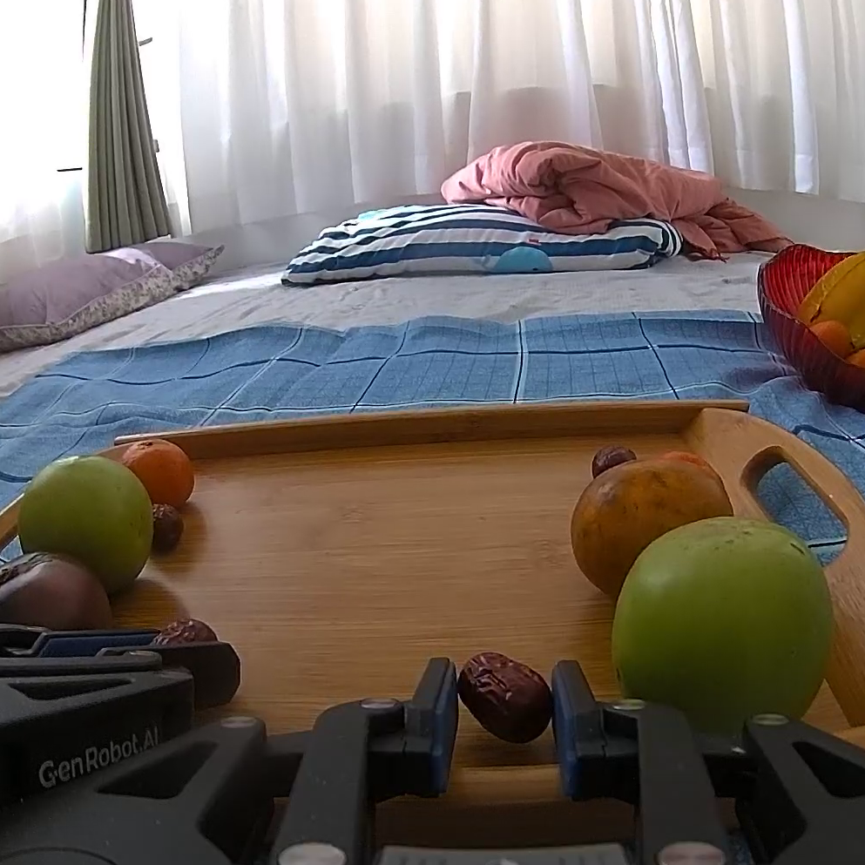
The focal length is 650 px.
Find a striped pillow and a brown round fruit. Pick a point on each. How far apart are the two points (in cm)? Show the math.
Striped pillow: at (408, 239), depth: about 106.9 cm
Brown round fruit: at (635, 502), depth: about 19.3 cm
Gap in the image plane: about 52.8 cm
Depth gap = 106.9 - 19.3 = 87.6 cm
Total distance = sqrt(gap in the image plane^2 + depth gap^2) = sqrt(52.8^2 + 87.6^2) = 102.3 cm
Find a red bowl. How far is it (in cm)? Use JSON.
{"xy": [790, 273], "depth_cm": 49.7}
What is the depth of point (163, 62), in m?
1.290
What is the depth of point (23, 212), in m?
1.115
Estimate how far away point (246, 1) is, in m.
1.225
